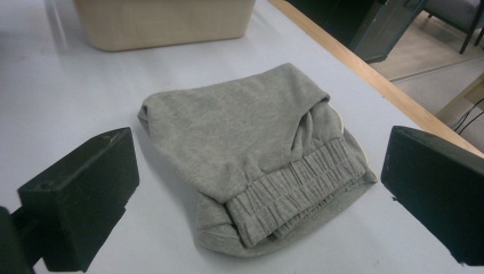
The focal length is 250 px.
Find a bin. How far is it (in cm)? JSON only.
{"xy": [162, 21], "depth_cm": 33.1}
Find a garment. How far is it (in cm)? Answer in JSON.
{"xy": [251, 142], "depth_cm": 26.4}
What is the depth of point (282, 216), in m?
0.198
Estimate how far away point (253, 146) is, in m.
0.251
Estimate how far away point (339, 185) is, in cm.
23.4
